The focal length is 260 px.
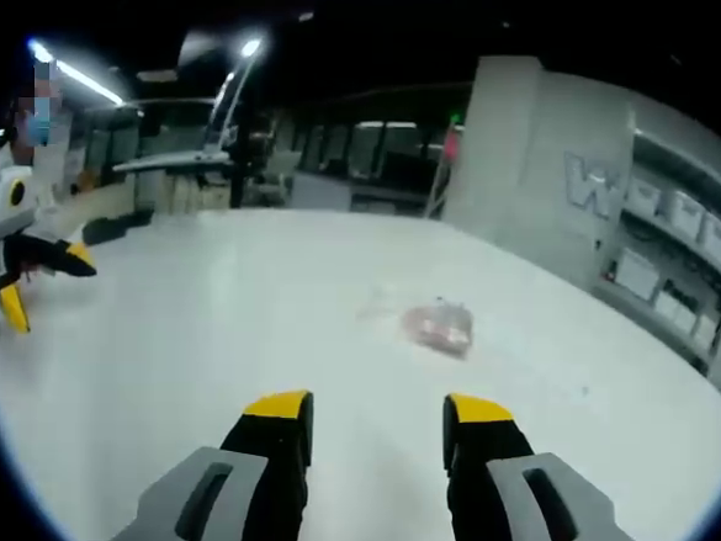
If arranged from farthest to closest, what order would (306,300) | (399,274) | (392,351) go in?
(399,274)
(306,300)
(392,351)

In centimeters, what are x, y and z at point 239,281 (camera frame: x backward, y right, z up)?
(-31.1, -15.8, -1.4)

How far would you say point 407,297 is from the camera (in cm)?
35.8

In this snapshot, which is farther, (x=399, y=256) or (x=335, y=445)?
(x=399, y=256)

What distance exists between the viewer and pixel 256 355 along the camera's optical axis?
204 millimetres

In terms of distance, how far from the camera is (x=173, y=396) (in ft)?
0.449

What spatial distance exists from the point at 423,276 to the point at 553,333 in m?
0.249

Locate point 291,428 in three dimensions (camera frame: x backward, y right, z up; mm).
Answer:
(-75, -24, -54)

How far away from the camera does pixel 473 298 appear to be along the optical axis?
0.392m

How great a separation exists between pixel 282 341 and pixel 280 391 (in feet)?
0.199

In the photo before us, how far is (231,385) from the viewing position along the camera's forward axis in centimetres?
16.7

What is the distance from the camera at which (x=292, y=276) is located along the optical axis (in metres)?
0.354

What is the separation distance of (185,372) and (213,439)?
0.067 metres

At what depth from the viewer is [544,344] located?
0.289 m

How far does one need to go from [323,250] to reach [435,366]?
0.307 m

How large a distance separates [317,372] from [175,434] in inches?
5.00

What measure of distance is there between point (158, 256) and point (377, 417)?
384 mm

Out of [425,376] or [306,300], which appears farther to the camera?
[306,300]

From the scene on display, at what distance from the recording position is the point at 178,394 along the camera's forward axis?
0.140m

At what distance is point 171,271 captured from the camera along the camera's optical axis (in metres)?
0.290

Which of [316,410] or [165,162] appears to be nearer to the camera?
[316,410]

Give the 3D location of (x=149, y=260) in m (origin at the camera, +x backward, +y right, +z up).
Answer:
(-0.299, -0.323, 0.016)

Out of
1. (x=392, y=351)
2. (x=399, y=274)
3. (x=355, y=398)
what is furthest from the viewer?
(x=399, y=274)
